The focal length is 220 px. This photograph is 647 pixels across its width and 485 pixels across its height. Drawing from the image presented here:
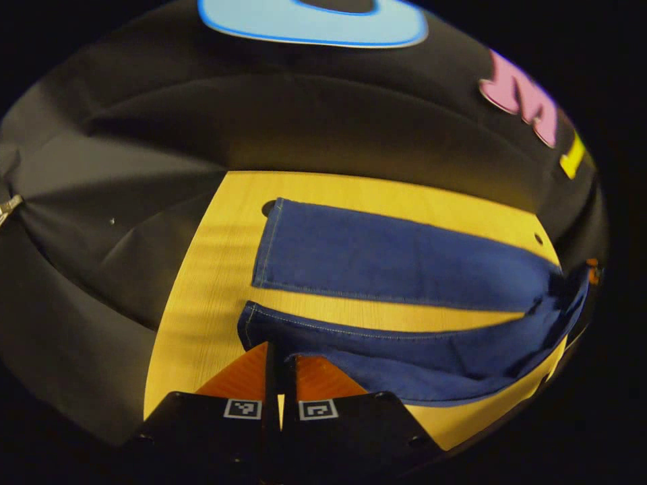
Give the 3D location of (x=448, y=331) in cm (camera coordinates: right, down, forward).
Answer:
(21.0, 15.6, 28.0)

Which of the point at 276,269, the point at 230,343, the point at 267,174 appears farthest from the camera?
the point at 267,174

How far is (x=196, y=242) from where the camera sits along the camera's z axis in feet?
1.132

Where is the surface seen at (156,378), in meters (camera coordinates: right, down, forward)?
(-0.221, 0.222, 0.174)

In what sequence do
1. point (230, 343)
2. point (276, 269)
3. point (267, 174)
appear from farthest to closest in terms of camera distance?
point (267, 174) > point (276, 269) > point (230, 343)

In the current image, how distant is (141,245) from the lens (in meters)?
0.399

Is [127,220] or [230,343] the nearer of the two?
[230,343]

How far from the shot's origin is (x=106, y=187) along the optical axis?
0.949ft

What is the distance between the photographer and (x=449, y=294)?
32.6 cm

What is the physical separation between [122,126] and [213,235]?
0.355 m

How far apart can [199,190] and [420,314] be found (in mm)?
591

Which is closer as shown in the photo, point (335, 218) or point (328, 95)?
point (328, 95)

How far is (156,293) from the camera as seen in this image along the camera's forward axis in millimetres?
359

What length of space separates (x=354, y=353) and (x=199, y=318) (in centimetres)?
22.3

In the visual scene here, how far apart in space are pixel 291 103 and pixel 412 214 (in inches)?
13.86

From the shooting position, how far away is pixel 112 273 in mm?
328

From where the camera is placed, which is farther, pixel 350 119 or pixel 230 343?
pixel 350 119

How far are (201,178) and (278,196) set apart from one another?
224 mm

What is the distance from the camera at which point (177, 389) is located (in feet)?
0.566

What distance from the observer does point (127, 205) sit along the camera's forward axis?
35.9cm

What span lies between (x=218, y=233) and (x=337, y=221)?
22.7cm

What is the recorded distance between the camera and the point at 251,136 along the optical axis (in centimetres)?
35.9

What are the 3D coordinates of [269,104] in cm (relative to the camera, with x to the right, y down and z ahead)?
(-7.5, -26.2, 28.3)
